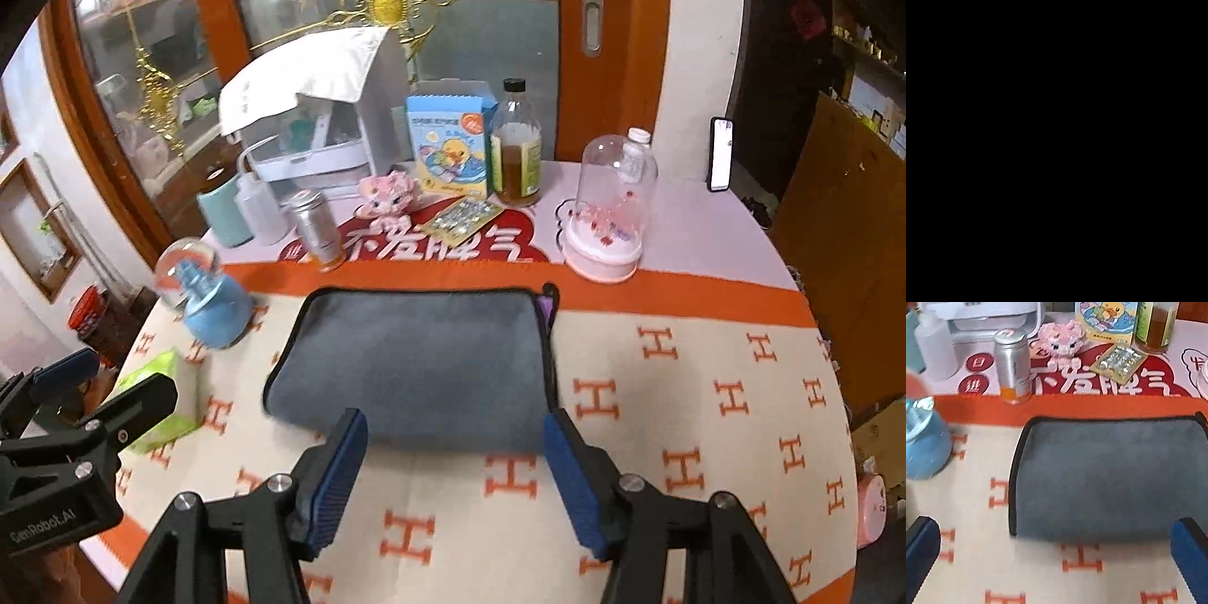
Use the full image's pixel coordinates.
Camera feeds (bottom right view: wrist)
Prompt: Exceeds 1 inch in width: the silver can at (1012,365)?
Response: Yep.

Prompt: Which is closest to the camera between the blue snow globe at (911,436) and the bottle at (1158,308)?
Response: The blue snow globe.

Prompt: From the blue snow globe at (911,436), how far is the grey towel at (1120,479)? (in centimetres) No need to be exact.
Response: 27 centimetres.

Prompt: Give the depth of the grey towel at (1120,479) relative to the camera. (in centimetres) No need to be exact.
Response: 36 centimetres.

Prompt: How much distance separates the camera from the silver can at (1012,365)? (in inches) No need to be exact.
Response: 16 inches.

